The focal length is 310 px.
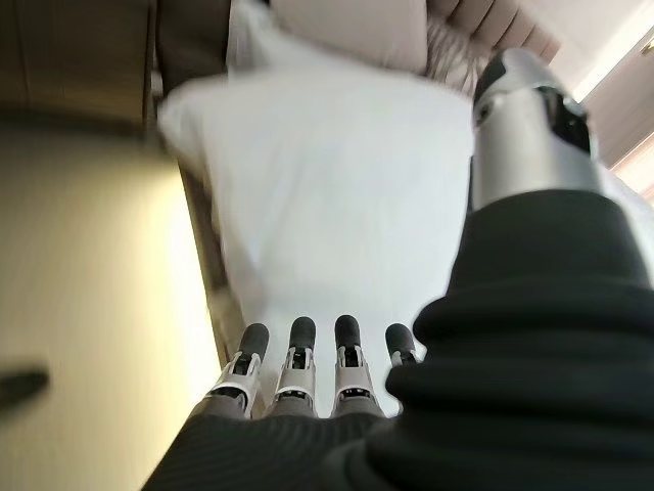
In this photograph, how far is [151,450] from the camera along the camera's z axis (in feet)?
1.513

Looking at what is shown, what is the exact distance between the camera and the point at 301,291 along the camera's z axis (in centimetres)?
34.3

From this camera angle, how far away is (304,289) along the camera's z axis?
1.127ft

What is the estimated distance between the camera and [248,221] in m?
0.377

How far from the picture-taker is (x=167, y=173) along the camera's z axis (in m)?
0.782

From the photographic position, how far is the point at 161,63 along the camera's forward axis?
0.806m
